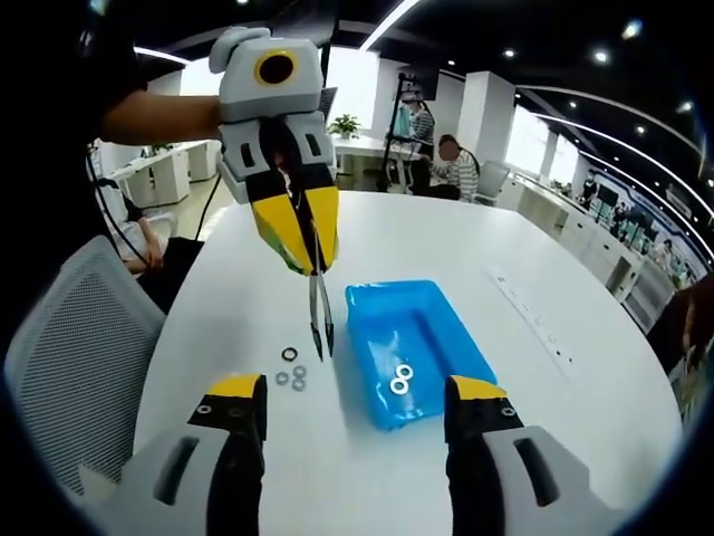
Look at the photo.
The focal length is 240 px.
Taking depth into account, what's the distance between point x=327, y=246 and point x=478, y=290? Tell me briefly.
Around 0.36 metres.
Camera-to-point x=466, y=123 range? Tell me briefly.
I'd say 3.26 metres.
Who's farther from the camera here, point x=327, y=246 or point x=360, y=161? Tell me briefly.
It would be point x=360, y=161.
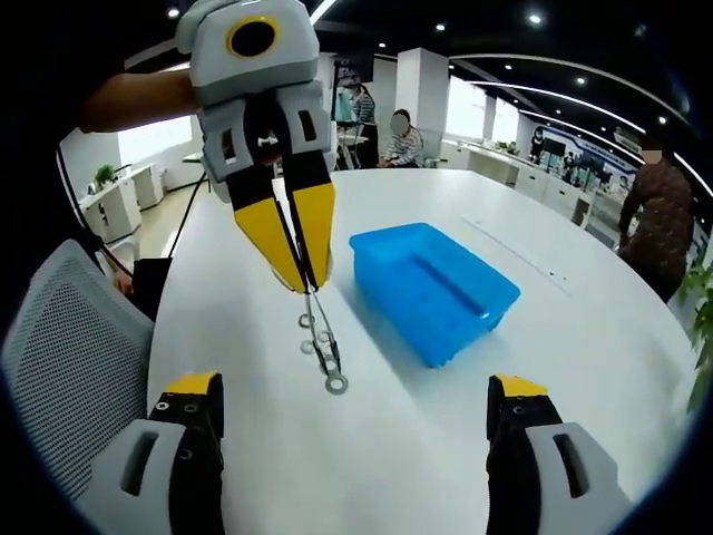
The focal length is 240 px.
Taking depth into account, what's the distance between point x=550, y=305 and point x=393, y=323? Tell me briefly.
Around 0.25 metres.
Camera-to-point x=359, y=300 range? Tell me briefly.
I'd say 0.26 metres.
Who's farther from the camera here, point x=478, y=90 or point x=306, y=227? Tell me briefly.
It would be point x=478, y=90.
